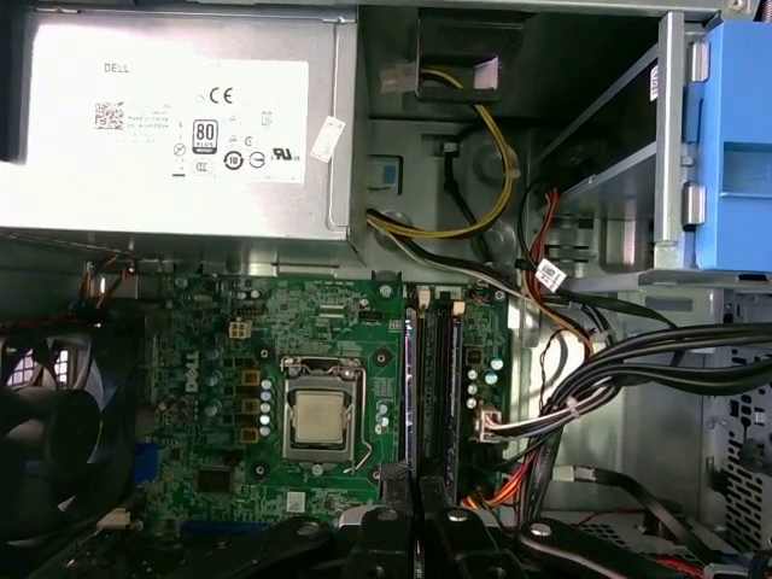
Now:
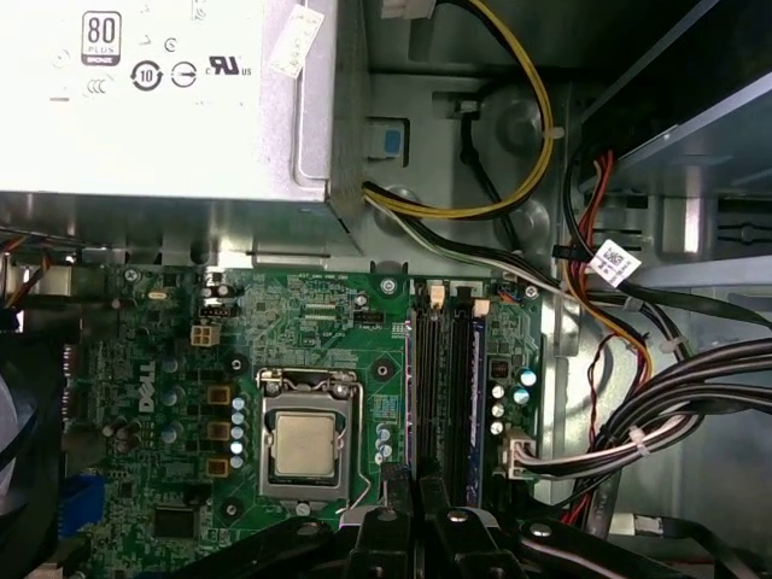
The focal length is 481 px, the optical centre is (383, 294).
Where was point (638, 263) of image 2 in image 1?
[564, 275]
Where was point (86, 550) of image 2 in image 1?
[143, 502]
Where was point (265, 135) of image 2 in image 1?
[309, 198]
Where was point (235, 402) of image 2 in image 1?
[264, 383]
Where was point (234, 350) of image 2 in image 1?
[262, 342]
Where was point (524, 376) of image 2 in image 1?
[493, 362]
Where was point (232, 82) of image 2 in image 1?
[287, 164]
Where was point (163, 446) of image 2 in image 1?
[205, 419]
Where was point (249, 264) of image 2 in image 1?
[273, 273]
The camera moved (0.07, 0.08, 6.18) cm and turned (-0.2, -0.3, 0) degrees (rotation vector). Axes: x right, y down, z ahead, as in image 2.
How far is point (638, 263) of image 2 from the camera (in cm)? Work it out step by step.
Same point in image 1: (564, 275)
Lens distortion: small
Corrected for the turn = (564, 275) rotated by (0.2, 0.3, 0) degrees = (567, 273)
Shift in x = 567 − 638 = -71 px
Pixels from centre = 567 − 383 = 184 px
Depth = (focal length × move right − pixels from centre × move ahead) ÷ shift = (481 × 0.07 − 184 × 6.18) ÷ (-71) = (33.67 − 1137.12) ÷ (-71) = -1103.45 ÷ (-71) = 15.5 cm
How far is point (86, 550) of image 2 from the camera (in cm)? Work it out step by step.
Same point in image 1: (143, 502)
Lens distortion: small
Corrected for the turn = (143, 502) rotated by (0.2, 0.3, 0) degrees = (146, 499)
Shift in x = 146 − 86 = 60 px
Pixels from centre = 146 − 383 = -237 px
Depth = (focal length × move right − pixels from centre × move ahead) ÷ shift = (481 × 0.07 − (-237) × 6.18) ÷ 60 = (33.67 − (-1464.66)) ÷ 60 = 1498.33 ÷ 60 = 25.0 cm
